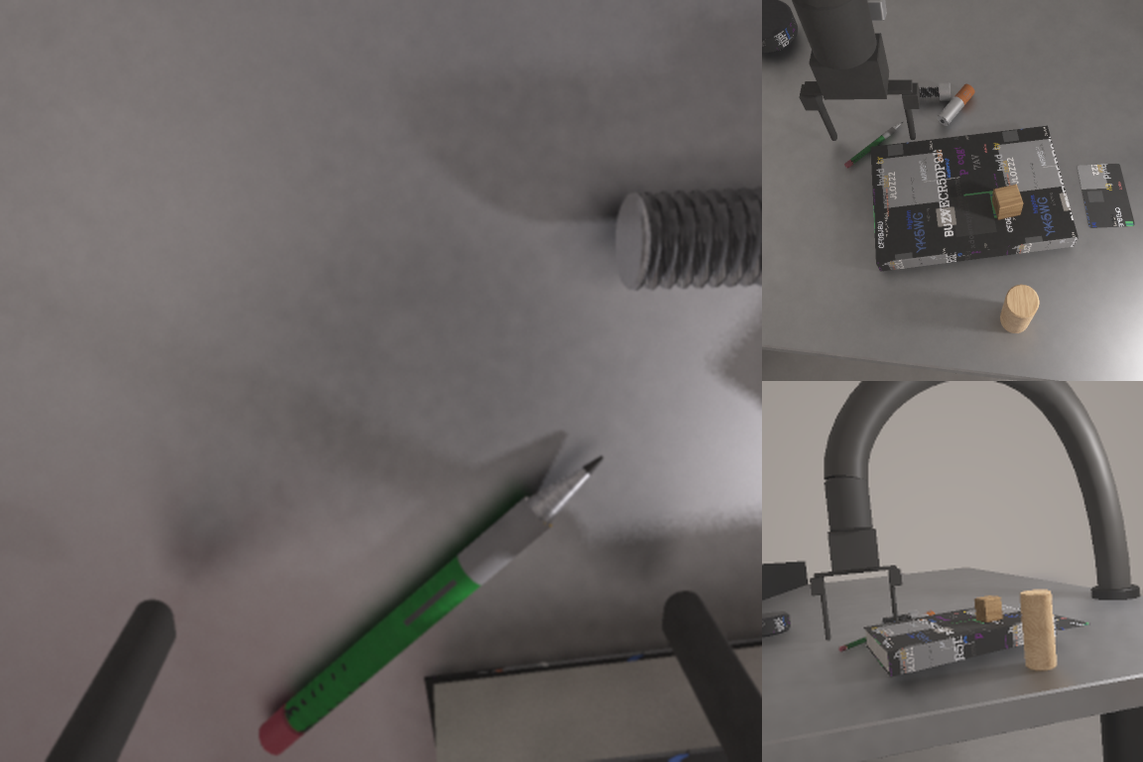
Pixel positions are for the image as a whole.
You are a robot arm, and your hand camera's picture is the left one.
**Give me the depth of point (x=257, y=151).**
12.0 cm

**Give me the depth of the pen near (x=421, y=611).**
14.0 cm

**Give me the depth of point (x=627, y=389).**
13.0 cm

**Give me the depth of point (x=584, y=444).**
13.4 cm

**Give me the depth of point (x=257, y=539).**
14.5 cm

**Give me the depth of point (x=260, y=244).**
12.5 cm

